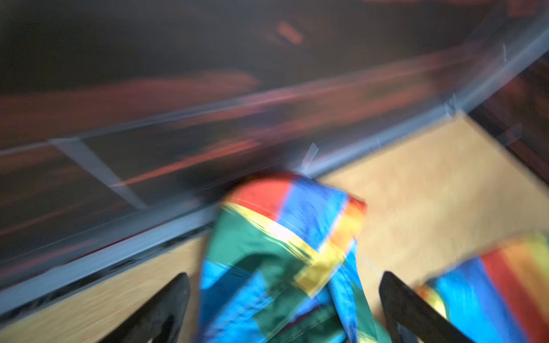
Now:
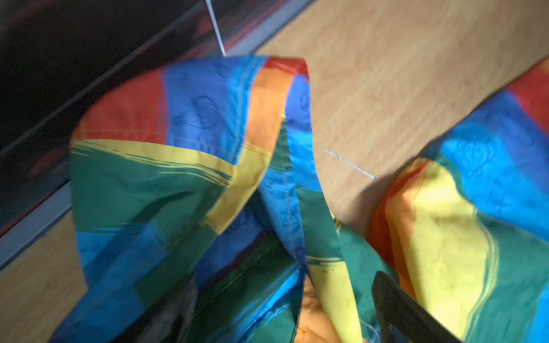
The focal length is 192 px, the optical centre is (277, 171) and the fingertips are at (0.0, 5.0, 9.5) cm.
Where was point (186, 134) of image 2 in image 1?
[290, 221]
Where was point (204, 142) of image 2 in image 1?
[299, 229]
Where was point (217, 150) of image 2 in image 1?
[306, 237]
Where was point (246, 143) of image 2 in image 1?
[328, 240]
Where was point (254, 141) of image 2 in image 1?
[333, 241]
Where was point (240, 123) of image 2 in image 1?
[326, 226]
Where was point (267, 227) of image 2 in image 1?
[322, 302]
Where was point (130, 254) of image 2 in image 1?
[247, 290]
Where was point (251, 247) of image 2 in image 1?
[309, 313]
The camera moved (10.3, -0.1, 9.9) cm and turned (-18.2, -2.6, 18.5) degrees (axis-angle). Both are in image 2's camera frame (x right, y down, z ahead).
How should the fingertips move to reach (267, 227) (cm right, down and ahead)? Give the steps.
In image 1: (322, 302)
Lens distortion: small
Without the rotation = (322, 302) rotated by (18.2, 2.6, -18.5) degrees = (350, 210)
Disparity in x = 350 - 267 = 83 px
Pixels from centre = 350 - 277 = 73 px
Depth = (focal length · move right - pixels from centre · move ahead) / disparity = (192 · 10.3 - 73 · 9.9) / 83 = (1977.6 - 722.7) / 83 = 1254.9 / 83 = 15.1 cm
Right of the camera ≈ -0.8 cm
Down from the camera ≈ 4.1 cm
From the fingertips = (right, down, depth) - fingertips = (-0.8, 4.1, 15.1) - (0.0, 5.0, 9.5) = (-0.8, -0.9, 5.6) cm
Would closing now pinch that exact spot? no
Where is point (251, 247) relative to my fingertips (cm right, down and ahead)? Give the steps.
In image 1: (309, 313)
Lens distortion: small
Without the rotation = (309, 313) rotated by (18.2, 2.6, -18.5) degrees = (341, 221)
Disparity in x = 341 - 251 = 90 px
Pixels from centre = 341 - 277 = 64 px
Depth = (focal length · move right - pixels from centre · move ahead) / disparity = (192 · 10.3 - 64 · 9.9) / 90 = (1977.6 - 633.6) / 90 = 1344 / 90 = 14.9 cm
Right of the camera ≈ -2.0 cm
Down from the camera ≈ 5.5 cm
From the fingertips = (right, down, depth) - fingertips = (-2.0, 5.5, 14.9) - (0.0, 5.0, 9.5) = (-2.0, 0.5, 5.4) cm
Would closing now pinch that exact spot? no
